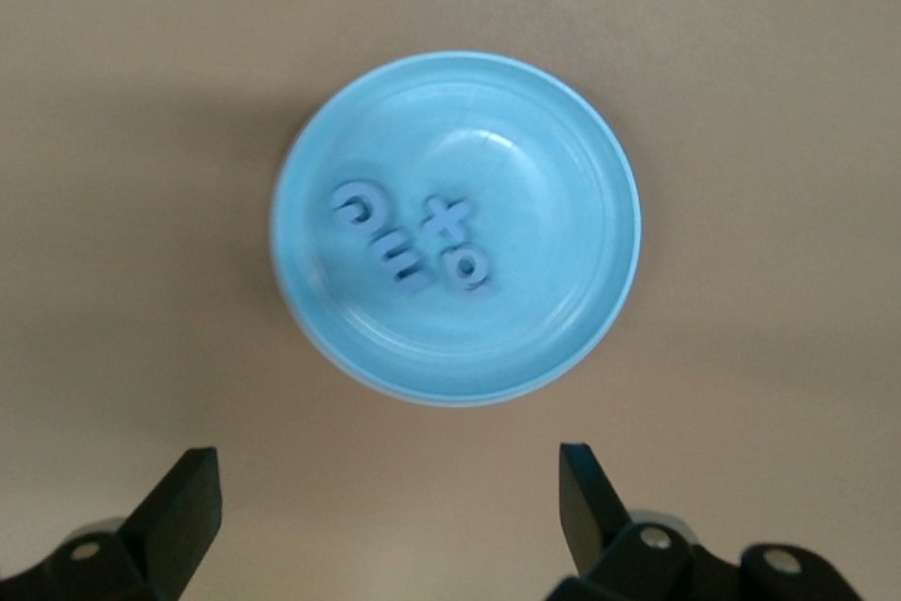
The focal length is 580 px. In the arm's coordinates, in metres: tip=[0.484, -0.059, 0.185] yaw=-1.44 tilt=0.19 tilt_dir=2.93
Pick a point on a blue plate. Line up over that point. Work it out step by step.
Blue plate: at (603, 318)
Spot straight below the gripper: (424, 258)
Error right in the picture ≈ 0.100 m
Error up in the picture ≈ -0.028 m
Picture right, in the arm's axes = (cos(yaw), sin(yaw)) = (cos(-1.44), sin(-1.44)) = (0.130, -0.991)
Picture up, in the arm's axes = (-sin(yaw), cos(yaw)) = (0.991, 0.130)
Move = error right × picture right + error up × picture up = 0.100 × (0.130, -0.991) + (-0.028) × (0.991, 0.130) = (-0.015, -0.103) m
New position = tip + move = (0.484, -0.059) + (-0.015, -0.103) = (0.469, -0.162) m
Length of the move = √((-0.015)² + (-0.103)²) = 0.104 m
Lined up already (within 0.02 m)? 0.104 ≥ 0.02, so no
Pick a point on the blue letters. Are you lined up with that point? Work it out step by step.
Blue letters: at (399, 246)
Spot straight below the gripper: (424, 258)
Error right in the picture ≈ -0.015 m
Error up in the picture ≈ 0.007 m
Picture right, in the arm's axes = (cos(yaw), sin(yaw)) = (cos(-1.44), sin(-1.44)) = (0.130, -0.991)
Picture up, in the arm's axes = (-sin(yaw), cos(yaw)) = (0.991, 0.130)
Move = error right × picture right + error up × picture up = -0.015 × (0.130, -0.991) + 0.007 × (0.991, 0.130) = (0.005, 0.016) m
New position = tip + move = (0.484, -0.059) + (0.005, 0.016) = (0.489, -0.043) m
Length of the move = √(0.005² + 0.016²) = 0.017 m
Lined up (within 0.02 m)? 0.017 < 0.02, so yes
